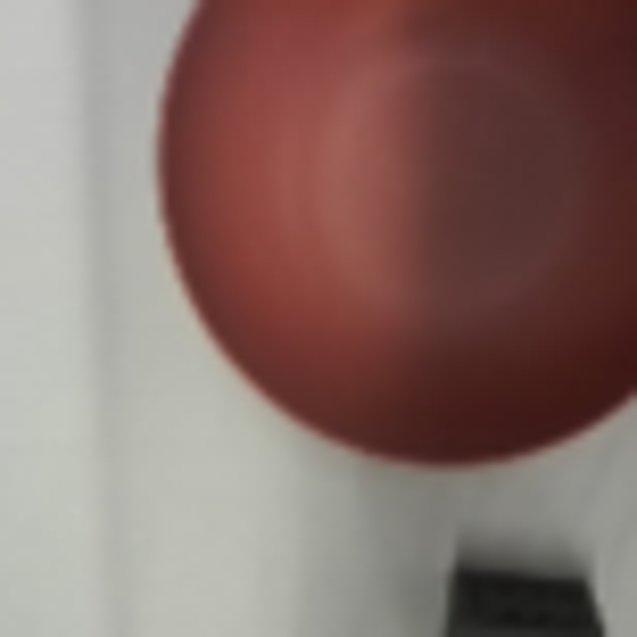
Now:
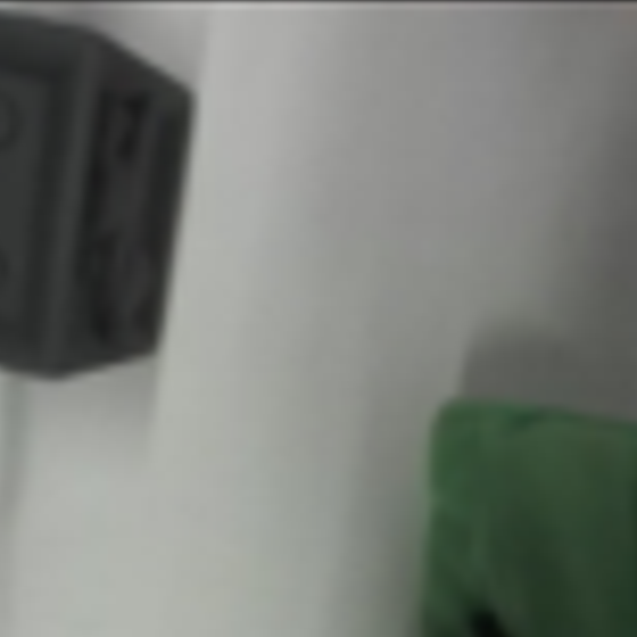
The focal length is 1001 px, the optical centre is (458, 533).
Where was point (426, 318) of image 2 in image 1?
out of view
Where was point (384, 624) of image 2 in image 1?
out of view
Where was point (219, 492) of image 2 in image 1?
out of view
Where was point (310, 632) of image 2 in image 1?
out of view
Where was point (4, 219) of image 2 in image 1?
out of view
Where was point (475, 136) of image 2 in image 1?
out of view
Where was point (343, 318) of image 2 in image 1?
out of view
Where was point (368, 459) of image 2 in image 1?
out of view
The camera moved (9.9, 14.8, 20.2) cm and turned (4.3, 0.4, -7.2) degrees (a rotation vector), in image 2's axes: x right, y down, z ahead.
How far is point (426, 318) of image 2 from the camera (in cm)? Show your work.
Match in image 1: out of view, so can't triangulate
Depth ≈ 21.2 cm
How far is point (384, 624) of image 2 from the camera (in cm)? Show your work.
Match in image 1: out of view, so can't triangulate
Depth ≈ 22.9 cm
